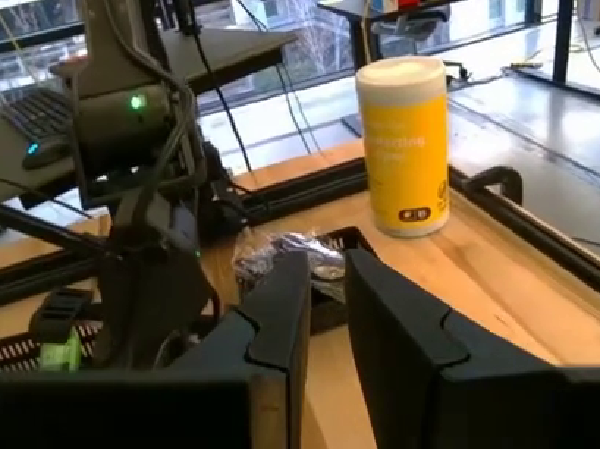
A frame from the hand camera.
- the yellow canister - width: 9.6 centimetres
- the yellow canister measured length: 22.7 centimetres
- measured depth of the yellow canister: 53.2 centimetres
